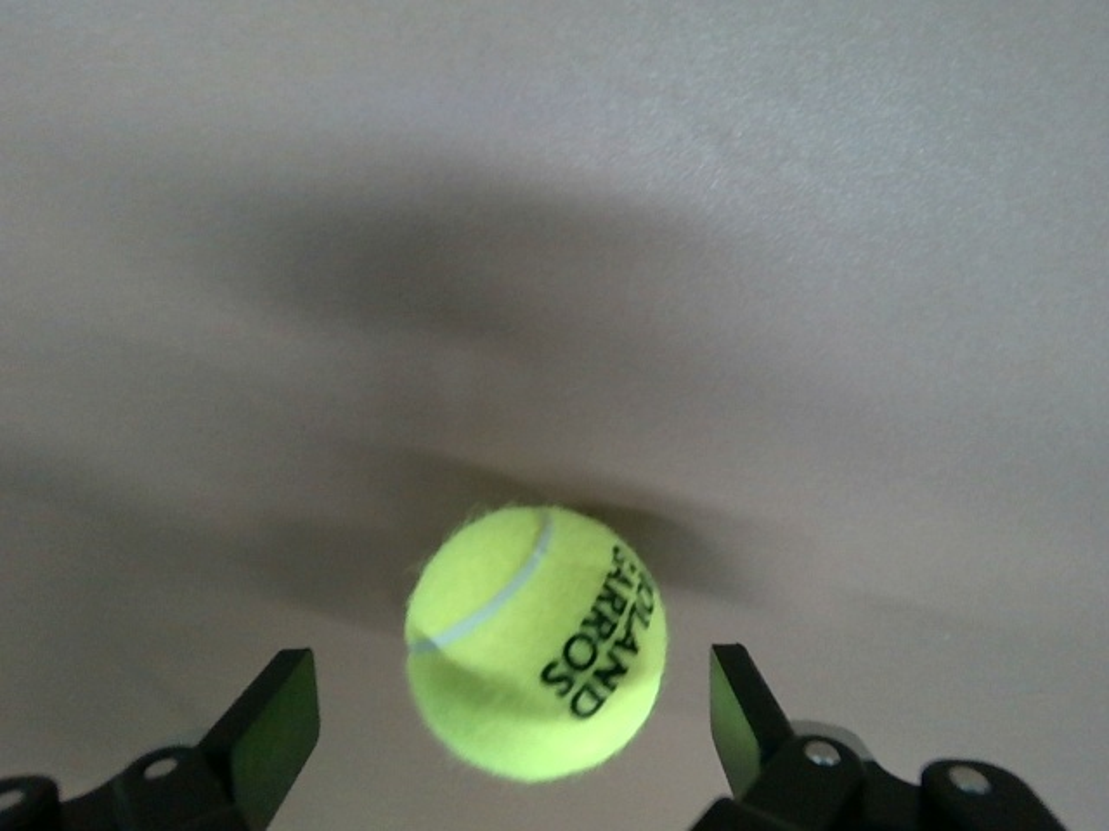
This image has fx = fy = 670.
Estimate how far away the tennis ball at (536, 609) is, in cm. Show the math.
Real size ≈ 6.2 cm
Edge pixels: (536, 508), (536, 781)
Apparent size = 781 − 508 = 273 px
Depth = focal length × real size / apparent size = 670 × 6.2 / 273 = 15.2 cm
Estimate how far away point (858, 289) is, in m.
0.169
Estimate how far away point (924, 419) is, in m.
0.178
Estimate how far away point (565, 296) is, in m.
0.175
